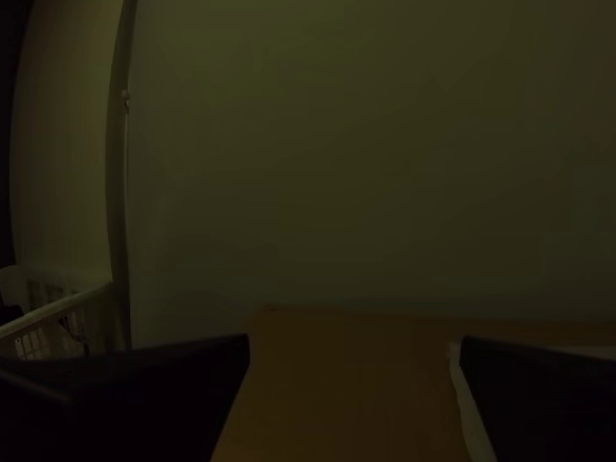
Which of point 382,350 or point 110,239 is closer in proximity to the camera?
point 382,350

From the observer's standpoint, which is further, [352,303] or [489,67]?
[352,303]

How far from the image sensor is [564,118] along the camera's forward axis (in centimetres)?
45.2

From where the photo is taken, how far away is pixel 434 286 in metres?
0.558

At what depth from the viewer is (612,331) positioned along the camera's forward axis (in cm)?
37.8

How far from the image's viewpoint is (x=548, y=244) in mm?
494

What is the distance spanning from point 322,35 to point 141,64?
1.260 feet

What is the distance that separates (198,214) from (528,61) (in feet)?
2.055

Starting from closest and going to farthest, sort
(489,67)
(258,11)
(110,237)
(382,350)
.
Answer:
(382,350), (489,67), (258,11), (110,237)

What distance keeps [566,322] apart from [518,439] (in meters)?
0.509

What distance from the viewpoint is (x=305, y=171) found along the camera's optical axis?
583mm

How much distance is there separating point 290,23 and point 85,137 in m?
0.514

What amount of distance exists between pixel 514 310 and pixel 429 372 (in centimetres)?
27.9

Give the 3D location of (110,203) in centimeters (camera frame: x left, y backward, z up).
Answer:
(43.3, -70.8, 6.5)

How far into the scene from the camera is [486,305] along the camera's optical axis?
0.538 m

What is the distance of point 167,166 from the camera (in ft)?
2.145

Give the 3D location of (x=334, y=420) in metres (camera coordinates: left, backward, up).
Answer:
(-0.019, -0.280, -0.162)

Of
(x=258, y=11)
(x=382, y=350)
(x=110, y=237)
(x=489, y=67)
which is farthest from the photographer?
(x=110, y=237)

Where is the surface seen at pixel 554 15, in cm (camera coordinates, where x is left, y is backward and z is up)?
(-39.3, -42.1, 37.5)

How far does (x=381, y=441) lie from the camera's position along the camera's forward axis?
249mm

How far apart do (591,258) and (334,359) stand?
0.464 m

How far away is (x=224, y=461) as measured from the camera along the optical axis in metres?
0.226

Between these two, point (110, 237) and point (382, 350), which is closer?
point (382, 350)
